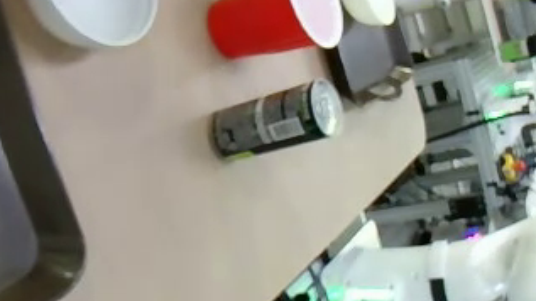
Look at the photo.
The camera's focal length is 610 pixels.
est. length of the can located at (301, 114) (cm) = 12.2
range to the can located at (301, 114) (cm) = 50.2
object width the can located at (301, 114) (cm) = 4.7
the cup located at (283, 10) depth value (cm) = 52.1
